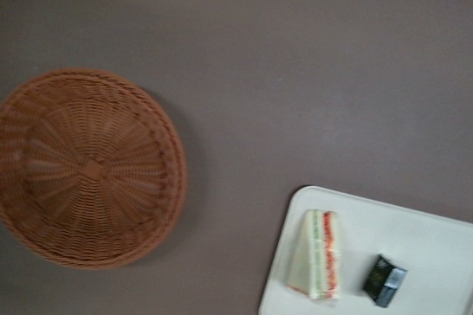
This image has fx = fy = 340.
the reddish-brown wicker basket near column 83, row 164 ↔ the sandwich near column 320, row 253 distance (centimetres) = 41.3
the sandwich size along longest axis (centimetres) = 14.6
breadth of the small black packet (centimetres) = 5.4
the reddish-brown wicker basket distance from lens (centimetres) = 52.4
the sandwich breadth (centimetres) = 7.5
